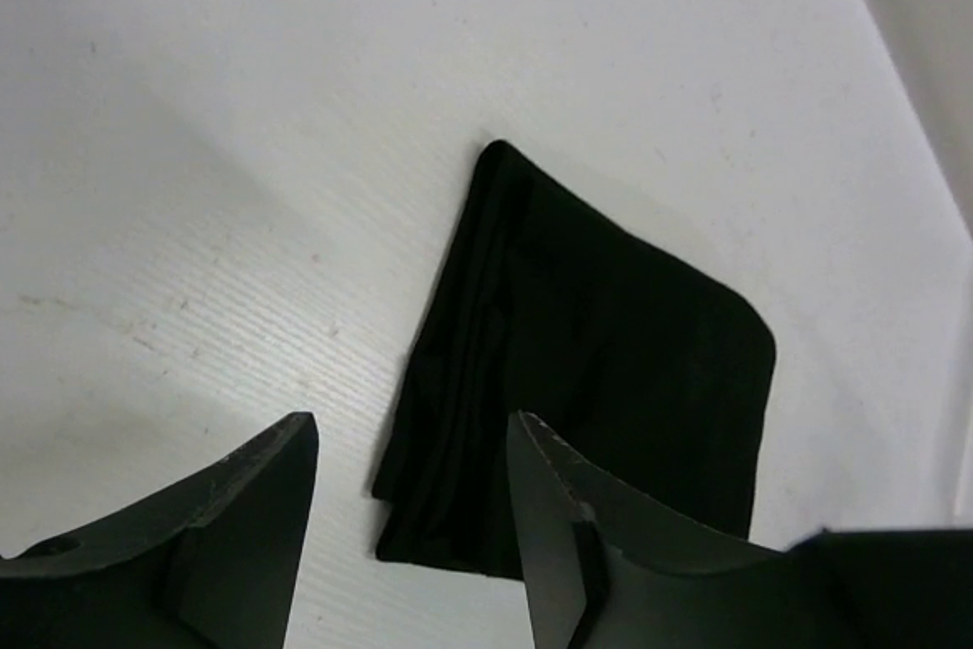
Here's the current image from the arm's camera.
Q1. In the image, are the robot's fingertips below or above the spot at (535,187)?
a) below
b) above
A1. a) below

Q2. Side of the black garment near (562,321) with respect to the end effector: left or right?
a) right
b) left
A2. a) right

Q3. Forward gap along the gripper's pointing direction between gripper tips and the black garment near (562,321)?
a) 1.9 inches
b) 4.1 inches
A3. b) 4.1 inches

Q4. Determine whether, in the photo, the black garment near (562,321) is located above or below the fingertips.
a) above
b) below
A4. a) above

